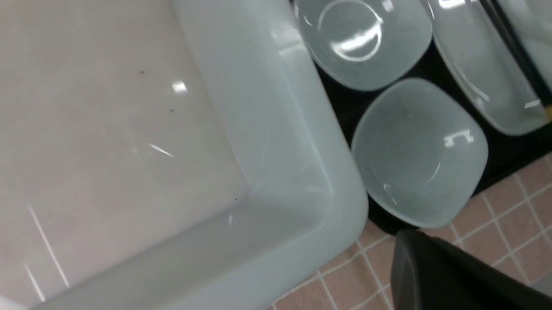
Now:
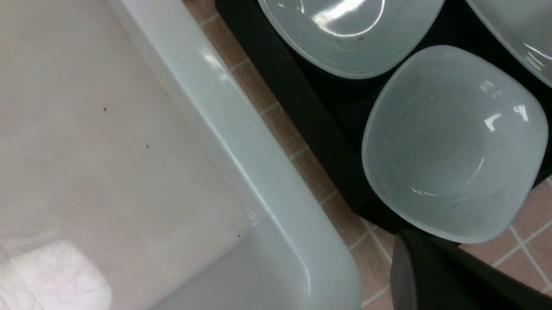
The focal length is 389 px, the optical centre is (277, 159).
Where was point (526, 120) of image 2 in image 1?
[472, 143]
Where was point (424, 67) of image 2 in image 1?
[405, 91]
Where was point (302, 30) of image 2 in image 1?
[320, 48]
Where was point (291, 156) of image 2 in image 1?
hidden
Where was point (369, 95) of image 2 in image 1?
[361, 106]
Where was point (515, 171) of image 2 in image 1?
[461, 180]
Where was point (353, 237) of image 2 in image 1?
hidden
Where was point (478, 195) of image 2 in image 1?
[433, 195]
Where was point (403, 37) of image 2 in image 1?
[392, 66]
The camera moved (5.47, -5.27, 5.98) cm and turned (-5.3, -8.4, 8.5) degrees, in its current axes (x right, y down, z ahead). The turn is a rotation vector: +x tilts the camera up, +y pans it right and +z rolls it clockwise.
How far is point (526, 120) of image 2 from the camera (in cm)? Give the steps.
In image 1: (472, 143)
Lens distortion: small
Corrected for the turn = (472, 143) rotated by (5.3, 8.4, -8.5) degrees = (544, 67)
Disparity in y = 67 - 120 = -53 px
Pixels from centre = 67 - 159 = -92 px
Depth = (focal length × move down - pixels from centre × move ahead) / disparity = (389 × (-5.27) - (-92) × 5.98) / (-53) = (-2050.03 - (-550.16)) / (-53) = -1499.87 / (-53) = 28.3 cm
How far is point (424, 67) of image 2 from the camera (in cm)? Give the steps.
In image 1: (405, 91)
Lens distortion: small
Corrected for the turn = (405, 91) rotated by (5.3, 8.4, -8.5) degrees = (460, 23)
Disparity in y = 23 - 67 = -44 px
Pixels from centre = 23 - 159 = -136 px
Depth = (focal length × move down - pixels from centre × move ahead) / disparity = (389 × (-5.27) - (-136) × 5.98) / (-44) = (-2050.03 - (-813.28)) / (-44) = -1236.75 / (-44) = 28.1 cm
